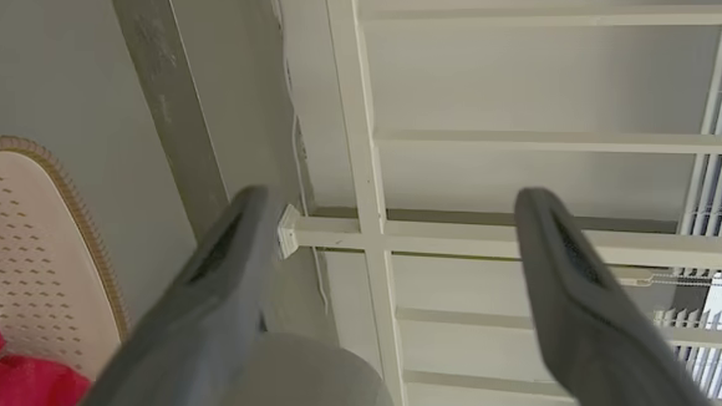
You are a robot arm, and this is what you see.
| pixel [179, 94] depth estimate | 0.746 m |
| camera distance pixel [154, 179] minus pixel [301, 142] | -0.353 m |
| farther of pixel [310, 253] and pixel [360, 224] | Pixel [310, 253] |
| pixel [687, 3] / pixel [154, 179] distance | 0.826 m |
